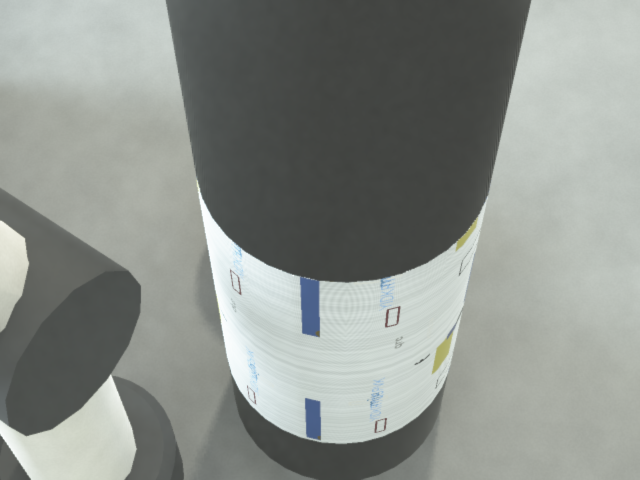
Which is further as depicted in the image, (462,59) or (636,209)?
(636,209)

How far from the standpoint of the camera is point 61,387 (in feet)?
0.933

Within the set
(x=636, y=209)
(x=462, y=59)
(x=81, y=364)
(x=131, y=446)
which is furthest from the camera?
(x=636, y=209)

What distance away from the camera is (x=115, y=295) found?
28.4cm

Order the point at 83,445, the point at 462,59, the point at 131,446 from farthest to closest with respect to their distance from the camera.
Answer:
the point at 131,446, the point at 83,445, the point at 462,59

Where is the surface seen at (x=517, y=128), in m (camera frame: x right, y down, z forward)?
(0.097, -0.055, 0.514)

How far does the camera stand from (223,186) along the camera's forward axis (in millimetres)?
272

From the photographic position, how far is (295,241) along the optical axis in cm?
27.2

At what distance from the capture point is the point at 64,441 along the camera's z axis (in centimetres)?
32.9

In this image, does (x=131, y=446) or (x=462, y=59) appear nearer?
(x=462, y=59)

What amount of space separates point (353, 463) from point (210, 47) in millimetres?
218

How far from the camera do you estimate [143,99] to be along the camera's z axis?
0.525 meters

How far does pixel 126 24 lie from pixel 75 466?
0.282 metres

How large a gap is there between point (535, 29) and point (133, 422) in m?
0.302

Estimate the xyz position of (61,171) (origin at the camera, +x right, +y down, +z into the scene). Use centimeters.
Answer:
(-12.4, -3.3, 50.1)

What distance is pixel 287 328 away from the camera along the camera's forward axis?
12.41 inches

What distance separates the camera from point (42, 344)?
26.4cm

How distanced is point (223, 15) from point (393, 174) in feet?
0.182

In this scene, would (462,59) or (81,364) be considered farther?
(81,364)

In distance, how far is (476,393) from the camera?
0.436m

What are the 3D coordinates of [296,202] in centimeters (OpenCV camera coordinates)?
(-0.6, -0.9, 25.7)

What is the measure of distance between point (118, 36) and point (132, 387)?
0.223 m

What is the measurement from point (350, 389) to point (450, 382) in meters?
0.106
